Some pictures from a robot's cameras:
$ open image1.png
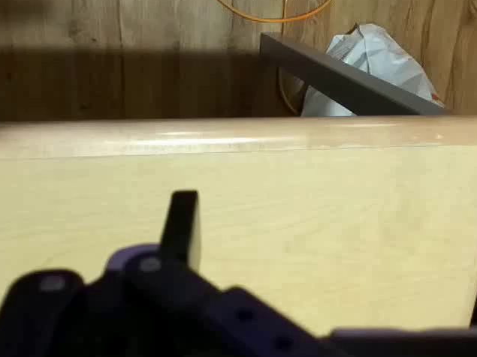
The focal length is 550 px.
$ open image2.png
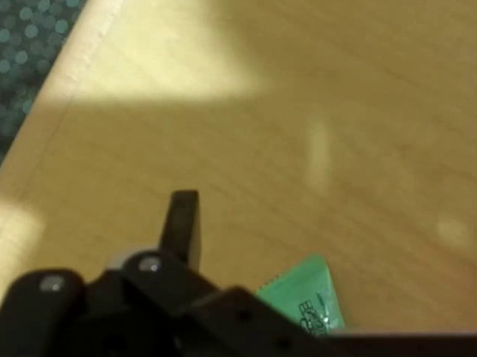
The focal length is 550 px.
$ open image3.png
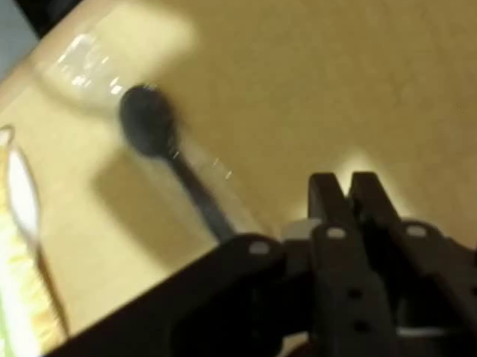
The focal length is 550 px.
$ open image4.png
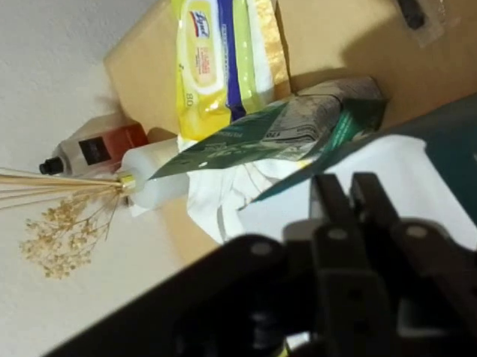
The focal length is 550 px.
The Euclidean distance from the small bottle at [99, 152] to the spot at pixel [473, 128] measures sixty-one centimetres.
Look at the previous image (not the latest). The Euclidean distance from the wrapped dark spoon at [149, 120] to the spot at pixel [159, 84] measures two centimetres.
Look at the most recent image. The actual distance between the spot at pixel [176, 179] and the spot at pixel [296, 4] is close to twenty-seven centimetres.
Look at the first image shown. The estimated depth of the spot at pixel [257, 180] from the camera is fifty-four centimetres.
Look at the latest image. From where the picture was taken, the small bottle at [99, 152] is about seventy-four centimetres away.
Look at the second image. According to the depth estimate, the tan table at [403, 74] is twenty-three centimetres from the camera.
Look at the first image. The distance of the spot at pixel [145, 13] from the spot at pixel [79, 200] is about seventy-nine centimetres.
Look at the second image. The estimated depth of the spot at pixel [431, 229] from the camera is twenty-three centimetres.
